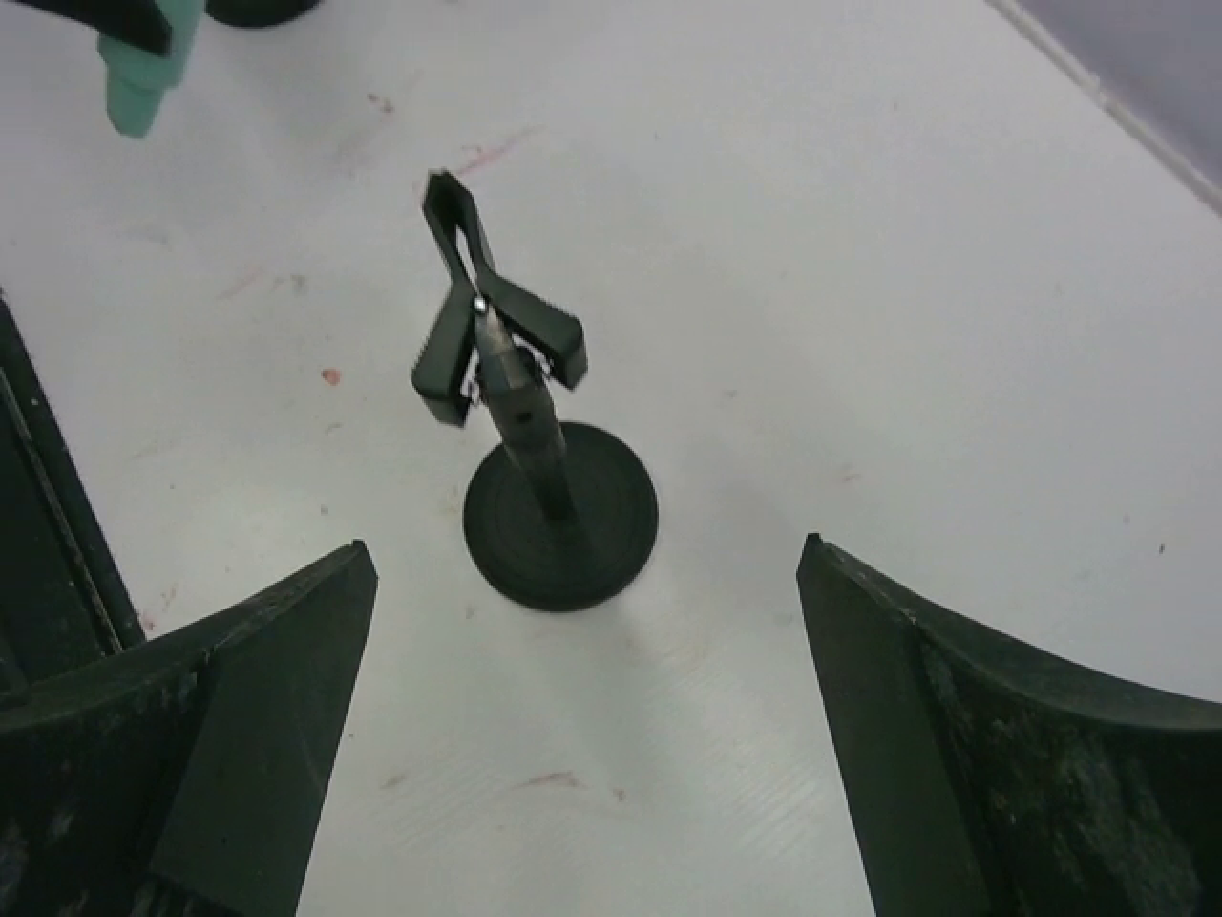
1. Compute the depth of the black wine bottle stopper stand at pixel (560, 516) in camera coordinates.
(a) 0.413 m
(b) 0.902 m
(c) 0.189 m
(a) 0.413 m
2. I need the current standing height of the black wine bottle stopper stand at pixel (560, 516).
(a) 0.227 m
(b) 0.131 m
(a) 0.227 m
